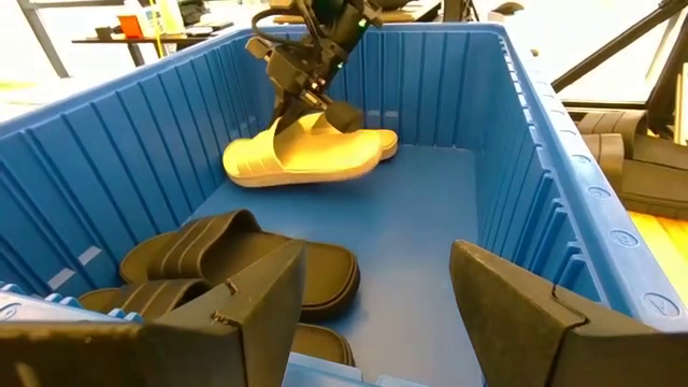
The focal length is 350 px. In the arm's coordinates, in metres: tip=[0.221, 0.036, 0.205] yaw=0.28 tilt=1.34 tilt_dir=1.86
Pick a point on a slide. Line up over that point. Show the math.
Slide: pixel (321, 161)
Going straight down, the gripper lands: below the picture
Error right in the picture ≈ -0.049 m
Error up in the picture ≈ 0.317 m
Picture right, in the arm's axes = (cos(yaw), sin(yaw)) = (cos(0.28), sin(0.28)) = (0.961, 0.276)
Picture up, in the arm's axes = (-sin(yaw), cos(yaw)) = (-0.276, 0.961)
Move = error right * picture right + error up * picture up = -0.049 * (0.961, 0.276) + 0.317 * (-0.276, 0.961) = (-0.135, 0.291) m
New position = tip + move = (0.221, 0.036) + (-0.135, 0.291) = (0.086, 0.327) m
Distance to move = sqrt((-0.135)^2 + 0.291^2) = 0.321 m
Lined up before the move (within 0.02 m)? 0.321 >= 0.02, so no
